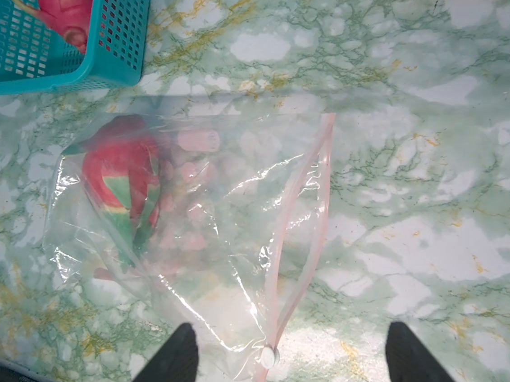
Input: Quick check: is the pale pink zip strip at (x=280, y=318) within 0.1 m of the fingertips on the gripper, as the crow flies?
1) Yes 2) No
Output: 2)
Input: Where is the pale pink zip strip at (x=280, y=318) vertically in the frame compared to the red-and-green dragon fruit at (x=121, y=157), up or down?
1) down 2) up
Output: 1)
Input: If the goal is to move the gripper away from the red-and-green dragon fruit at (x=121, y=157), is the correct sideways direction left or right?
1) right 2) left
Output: 1)
